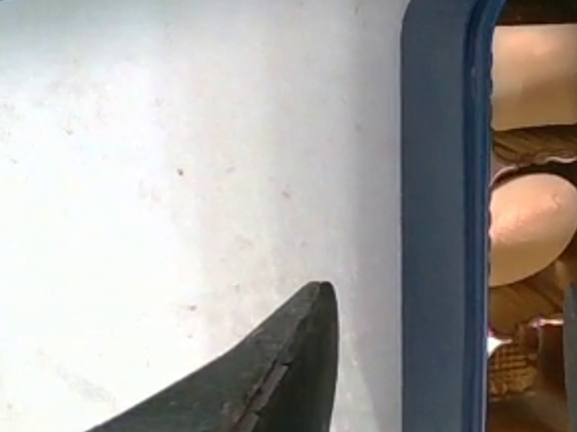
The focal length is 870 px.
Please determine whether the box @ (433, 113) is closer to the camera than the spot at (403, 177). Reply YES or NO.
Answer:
YES
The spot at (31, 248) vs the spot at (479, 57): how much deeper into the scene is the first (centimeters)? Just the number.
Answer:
5.4
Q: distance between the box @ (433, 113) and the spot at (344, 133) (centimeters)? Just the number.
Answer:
3.6
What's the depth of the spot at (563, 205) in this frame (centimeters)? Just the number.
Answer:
22.8
